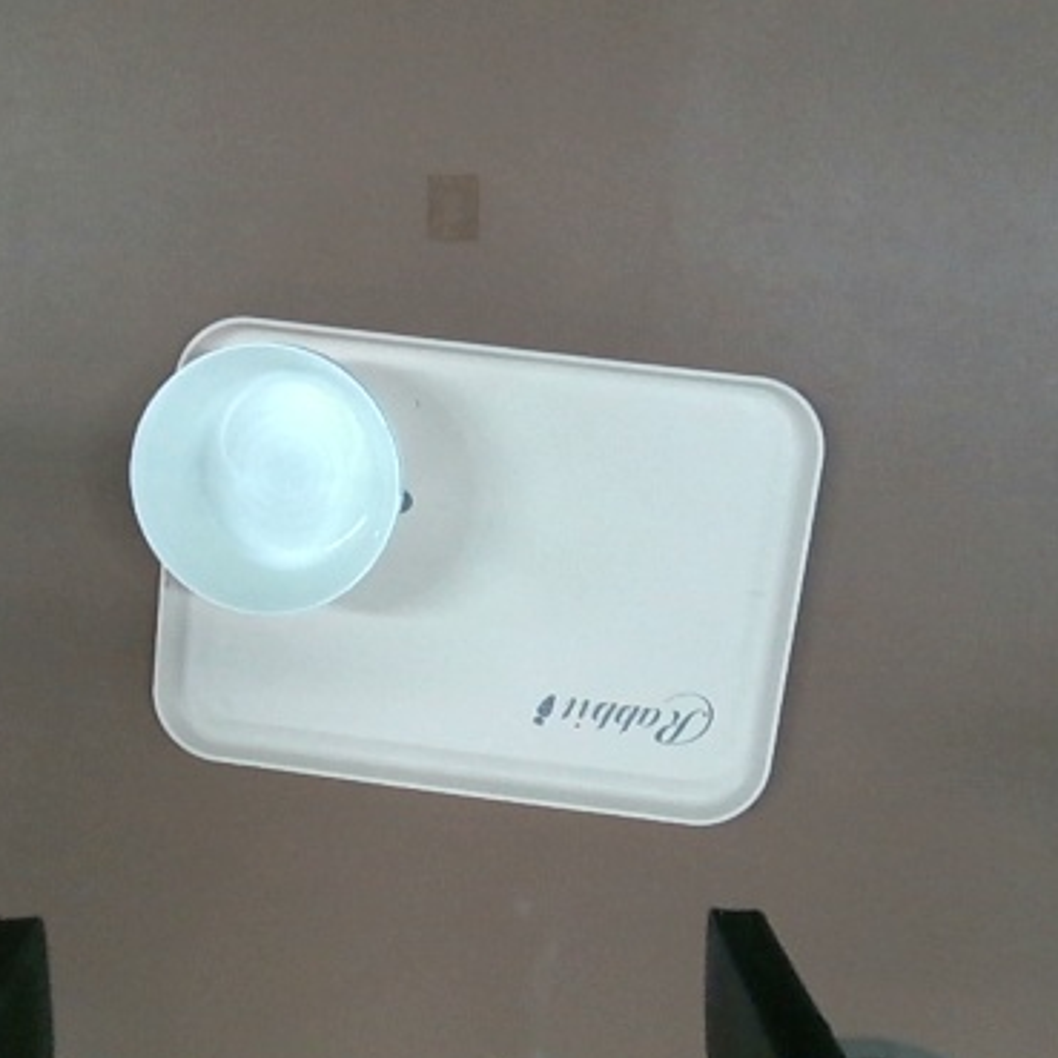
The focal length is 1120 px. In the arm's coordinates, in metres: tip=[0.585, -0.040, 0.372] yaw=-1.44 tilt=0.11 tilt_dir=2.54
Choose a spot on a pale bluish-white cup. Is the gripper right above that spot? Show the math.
Pale bluish-white cup: at (268, 494)
Where the gripper would land: (492, 507)
Error right in the image ≈ -0.106 m
Error up in the image ≈ 0.010 m
Image right, in the arm's axes = (cos(yaw), sin(yaw)) = (cos(-1.44), sin(-1.44)) = (0.130, -0.991)
Image up, in the arm's axes = (-sin(yaw), cos(yaw)) = (0.991, 0.130)
Move = error right × image right + error up × image up = -0.106 × (0.130, -0.991) + 0.010 × (0.991, 0.130) = (-0.004, 0.106) m
New position = tip + move = (0.585, -0.040) + (-0.004, 0.106) = (0.581, 0.066) m
Length of the move = √((-0.004)² + 0.106²) = 0.106 m
Lined up (within 0.02 m)? 0.106 ≥ 0.02, so no
